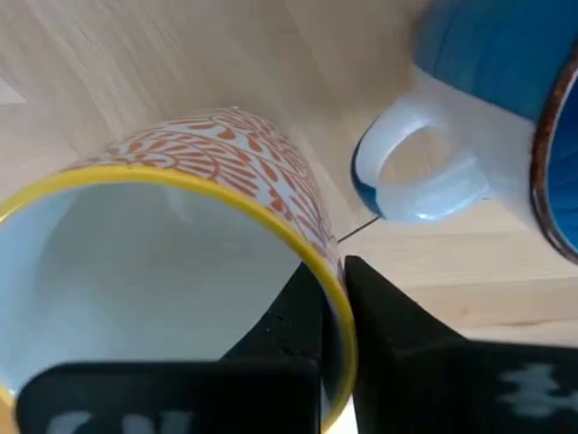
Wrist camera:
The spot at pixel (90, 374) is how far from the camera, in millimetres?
36mm.

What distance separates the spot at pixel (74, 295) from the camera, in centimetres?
Roughly 11.5cm.

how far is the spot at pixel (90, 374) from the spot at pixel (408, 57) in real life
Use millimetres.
Around 176mm, point to point.

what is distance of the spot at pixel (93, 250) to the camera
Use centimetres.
It's about 12.2cm away.

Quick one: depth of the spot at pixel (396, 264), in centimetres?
About 28.6cm from the camera.

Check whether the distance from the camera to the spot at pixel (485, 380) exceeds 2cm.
Yes.

